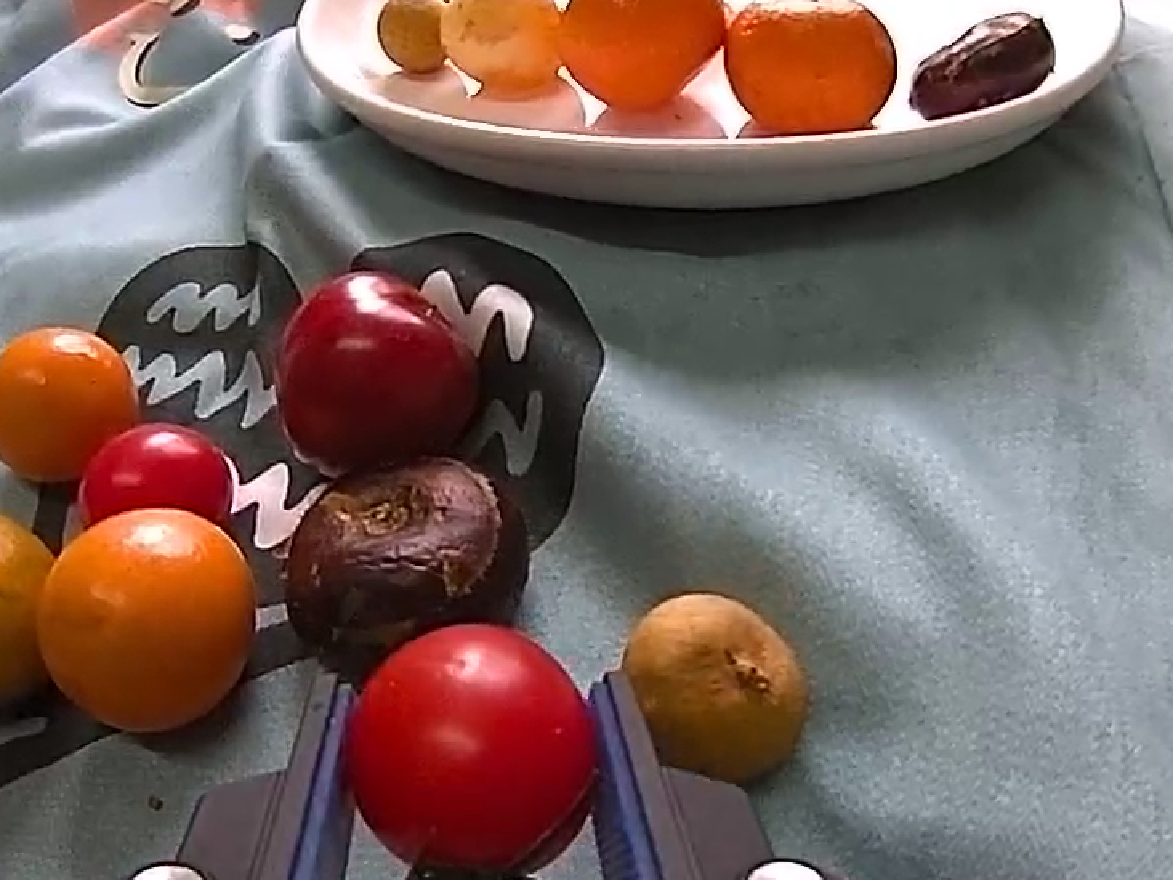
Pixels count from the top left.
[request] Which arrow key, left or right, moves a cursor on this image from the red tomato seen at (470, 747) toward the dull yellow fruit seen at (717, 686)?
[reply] right
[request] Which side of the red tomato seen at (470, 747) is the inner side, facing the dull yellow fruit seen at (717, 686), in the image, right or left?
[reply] right
